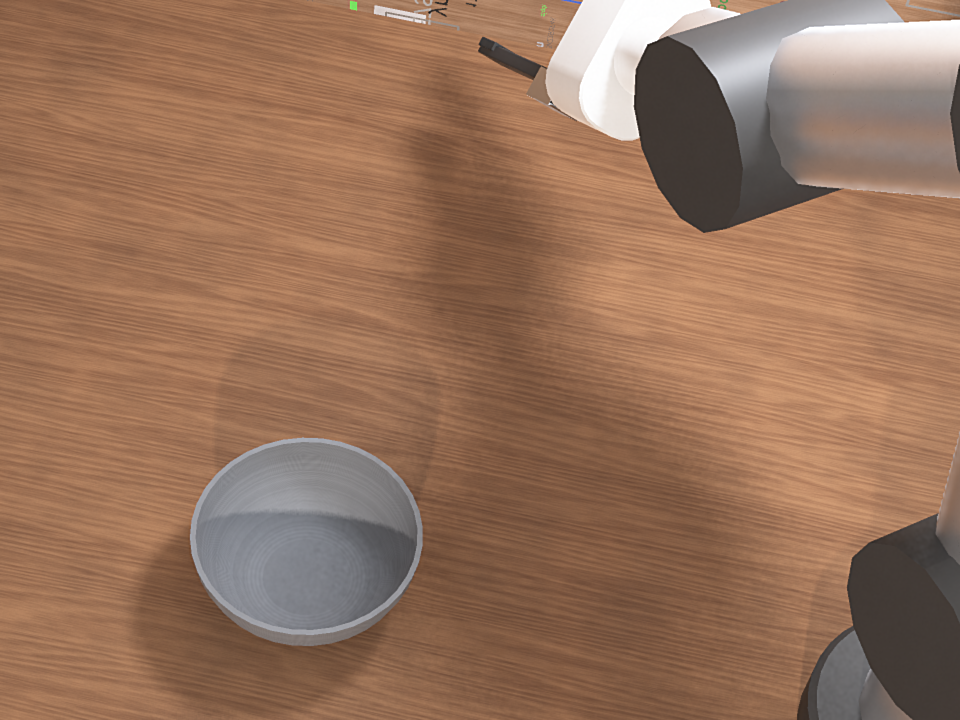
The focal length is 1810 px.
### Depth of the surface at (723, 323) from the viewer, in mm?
1177

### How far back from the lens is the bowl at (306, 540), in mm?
1045

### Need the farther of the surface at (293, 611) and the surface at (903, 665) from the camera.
surface at (293, 611)

